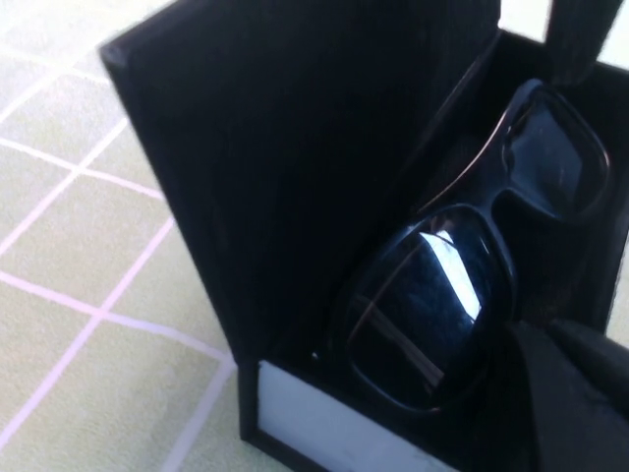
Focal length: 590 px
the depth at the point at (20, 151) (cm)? About 20.7 cm.
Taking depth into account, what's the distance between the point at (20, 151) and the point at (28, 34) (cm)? About 7.6 cm.
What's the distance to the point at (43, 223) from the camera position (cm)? About 18.6 cm.
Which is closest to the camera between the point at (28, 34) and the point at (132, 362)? The point at (132, 362).
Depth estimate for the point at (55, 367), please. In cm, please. About 15.5 cm.
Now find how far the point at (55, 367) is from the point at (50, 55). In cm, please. About 14.7 cm.
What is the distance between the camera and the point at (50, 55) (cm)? About 24.5 cm.
